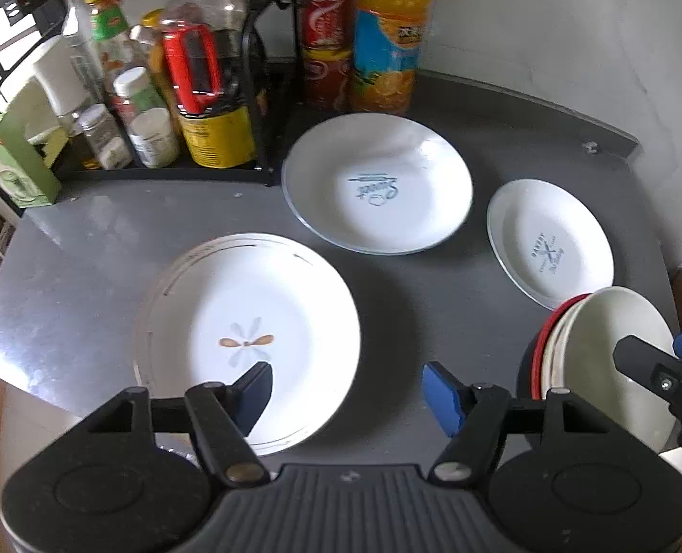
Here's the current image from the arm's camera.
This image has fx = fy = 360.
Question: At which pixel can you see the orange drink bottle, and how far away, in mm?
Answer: (391, 38), 329 millimetres

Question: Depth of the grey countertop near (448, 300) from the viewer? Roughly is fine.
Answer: 350 millimetres or so.

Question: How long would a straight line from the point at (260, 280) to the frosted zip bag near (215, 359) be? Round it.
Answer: I can't see the frosted zip bag here.

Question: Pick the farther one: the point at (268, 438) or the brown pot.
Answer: I can't spot any brown pot.

